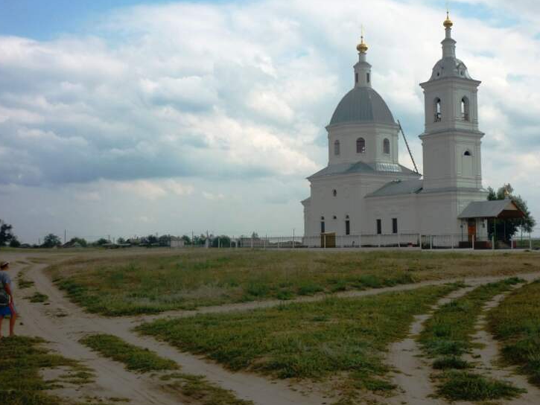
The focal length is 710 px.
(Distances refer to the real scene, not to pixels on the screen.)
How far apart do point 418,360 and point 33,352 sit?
6.86 metres

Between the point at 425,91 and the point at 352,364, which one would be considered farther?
the point at 425,91

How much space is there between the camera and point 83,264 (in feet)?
134

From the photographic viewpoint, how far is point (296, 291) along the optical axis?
2329 centimetres

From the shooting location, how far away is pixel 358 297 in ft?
70.4

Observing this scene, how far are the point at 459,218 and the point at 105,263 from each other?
1000 inches

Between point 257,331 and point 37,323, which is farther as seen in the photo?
point 37,323

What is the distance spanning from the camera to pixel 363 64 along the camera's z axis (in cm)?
6245

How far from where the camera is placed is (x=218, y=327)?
1508 cm

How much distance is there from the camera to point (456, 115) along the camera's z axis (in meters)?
52.2

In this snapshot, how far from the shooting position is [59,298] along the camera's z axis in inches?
973

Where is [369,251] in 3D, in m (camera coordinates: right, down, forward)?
(6.41, 3.13, 45.31)

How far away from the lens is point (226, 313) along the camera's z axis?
17.8m

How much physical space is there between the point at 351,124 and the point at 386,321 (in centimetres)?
4550

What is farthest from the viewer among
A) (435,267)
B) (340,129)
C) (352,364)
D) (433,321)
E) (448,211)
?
(340,129)

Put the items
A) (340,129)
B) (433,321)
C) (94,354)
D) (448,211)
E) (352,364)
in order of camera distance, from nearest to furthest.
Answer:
(352,364), (94,354), (433,321), (448,211), (340,129)

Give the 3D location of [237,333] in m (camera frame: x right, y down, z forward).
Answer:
(-0.64, 2.58, 14.09)

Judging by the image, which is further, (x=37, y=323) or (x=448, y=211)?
(x=448, y=211)

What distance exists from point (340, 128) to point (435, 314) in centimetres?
4439

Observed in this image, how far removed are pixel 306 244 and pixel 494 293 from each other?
37.5 metres

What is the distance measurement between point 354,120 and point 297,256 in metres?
24.6

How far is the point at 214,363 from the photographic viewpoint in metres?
12.0

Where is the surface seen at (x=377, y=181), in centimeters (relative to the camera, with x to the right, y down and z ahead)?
(891, -176, 5840)
